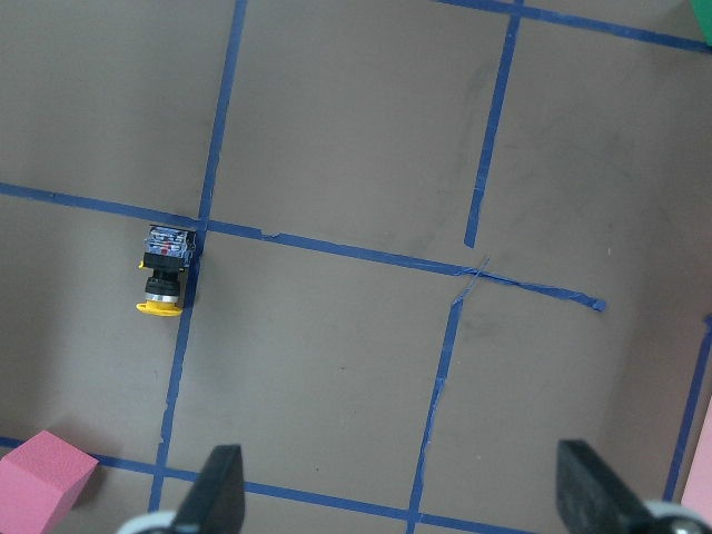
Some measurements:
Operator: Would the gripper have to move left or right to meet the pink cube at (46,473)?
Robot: left
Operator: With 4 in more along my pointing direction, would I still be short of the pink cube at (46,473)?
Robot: yes
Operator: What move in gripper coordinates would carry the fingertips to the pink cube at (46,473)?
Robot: 10.9 in left, 5.6 in down, 10.1 in forward
